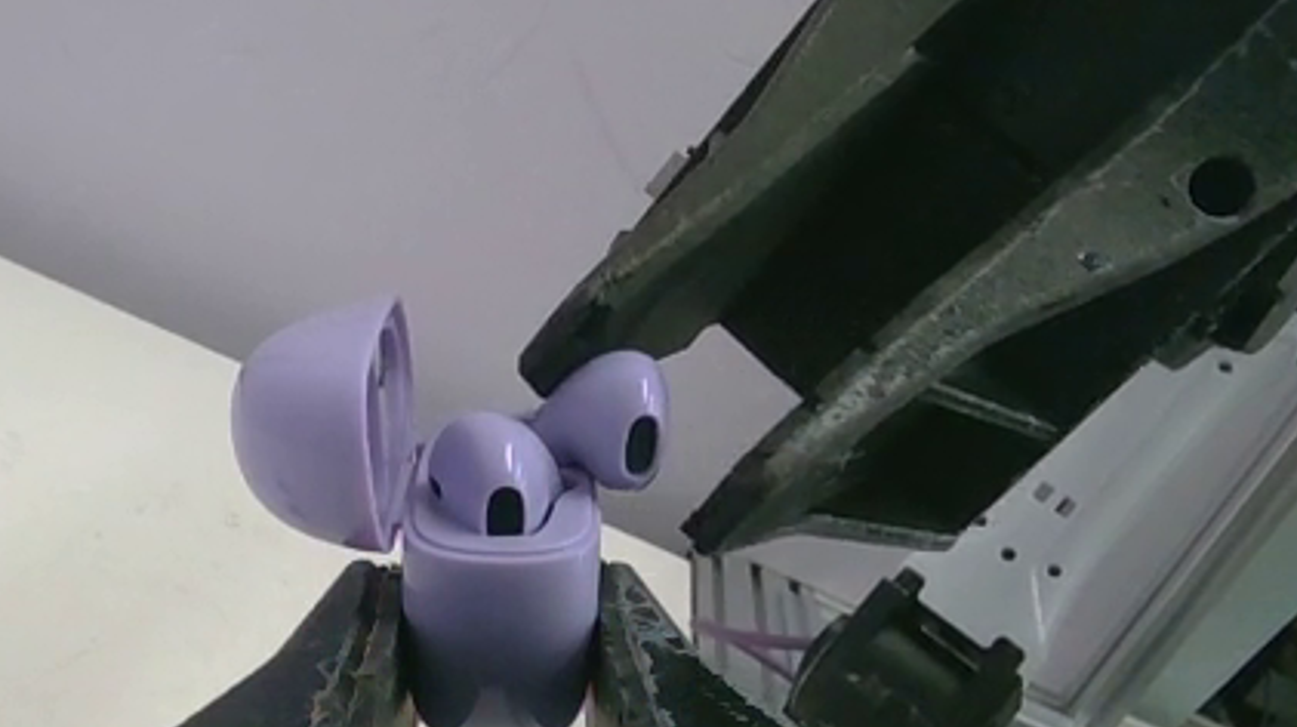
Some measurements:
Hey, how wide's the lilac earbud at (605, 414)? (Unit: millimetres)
13 mm

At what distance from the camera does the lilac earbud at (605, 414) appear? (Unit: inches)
Close to 5.1 in.

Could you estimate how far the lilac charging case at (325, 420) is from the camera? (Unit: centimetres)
It's 11.7 cm away.

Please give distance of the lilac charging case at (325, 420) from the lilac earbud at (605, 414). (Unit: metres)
My estimate is 0.030 m.

